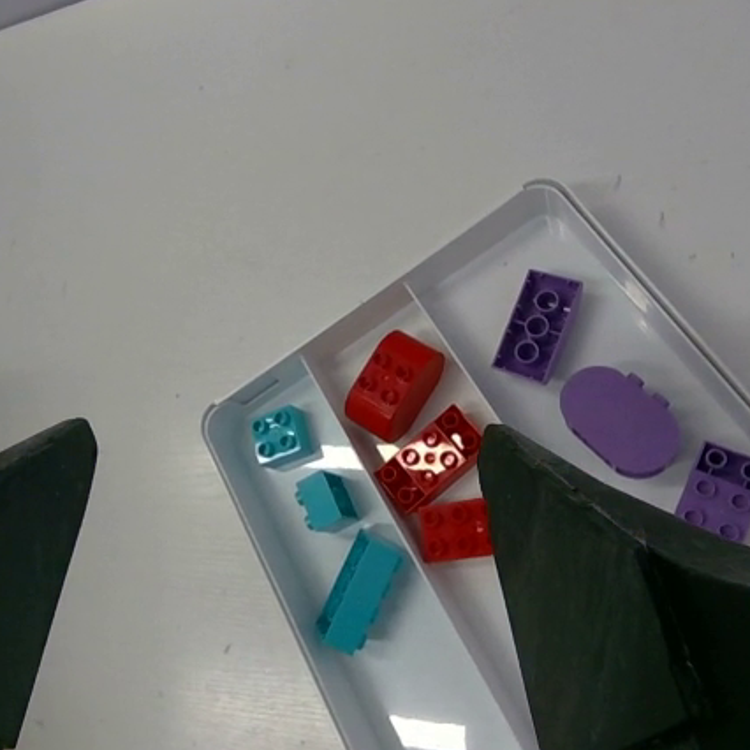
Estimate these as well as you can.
If the purple rectangular brick at [546, 305] were mistakenly moved to exactly where the small teal brick at [280, 432] is, would it shift to the right or left?
A: right
B: left
B
After turning the image a quarter turn counterclockwise, would the small teal brick at [280, 432] sit above or below the purple rectangular brick at [546, 305]?
A: below
B: above
A
